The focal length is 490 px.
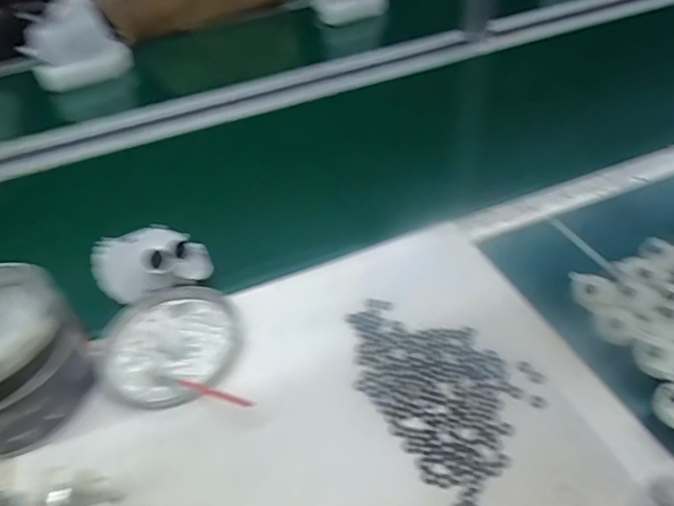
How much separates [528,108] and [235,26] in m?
0.697

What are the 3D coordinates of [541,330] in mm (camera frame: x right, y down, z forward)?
(182, 69, 434)

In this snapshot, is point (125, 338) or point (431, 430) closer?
point (431, 430)

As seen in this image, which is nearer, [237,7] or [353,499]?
[353,499]

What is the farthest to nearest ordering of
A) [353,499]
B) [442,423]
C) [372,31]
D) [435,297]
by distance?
[372,31] → [435,297] → [442,423] → [353,499]

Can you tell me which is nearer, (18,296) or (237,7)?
(18,296)

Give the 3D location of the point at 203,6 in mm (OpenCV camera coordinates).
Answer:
(-304, -562, 1112)

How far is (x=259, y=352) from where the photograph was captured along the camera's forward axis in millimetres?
449

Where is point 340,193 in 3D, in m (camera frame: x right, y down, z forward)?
(0.010, -0.155, 1.278)

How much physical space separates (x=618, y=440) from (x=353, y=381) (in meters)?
0.204

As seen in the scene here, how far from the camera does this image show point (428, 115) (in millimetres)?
1061

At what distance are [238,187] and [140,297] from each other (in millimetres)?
751

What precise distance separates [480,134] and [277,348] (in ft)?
2.758

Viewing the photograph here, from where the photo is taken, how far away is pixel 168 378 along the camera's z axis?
1.452 ft

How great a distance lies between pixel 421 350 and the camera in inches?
17.27

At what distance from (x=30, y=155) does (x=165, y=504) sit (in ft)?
2.736

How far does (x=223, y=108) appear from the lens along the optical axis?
3.135 ft

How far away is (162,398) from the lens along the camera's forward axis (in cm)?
42.7

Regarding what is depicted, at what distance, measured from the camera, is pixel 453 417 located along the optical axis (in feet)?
1.280

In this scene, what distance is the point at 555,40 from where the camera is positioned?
868mm

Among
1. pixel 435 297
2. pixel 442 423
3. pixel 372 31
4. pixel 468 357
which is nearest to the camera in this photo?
pixel 442 423

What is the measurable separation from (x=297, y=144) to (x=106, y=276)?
736 mm

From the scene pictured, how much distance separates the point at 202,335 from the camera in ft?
1.556
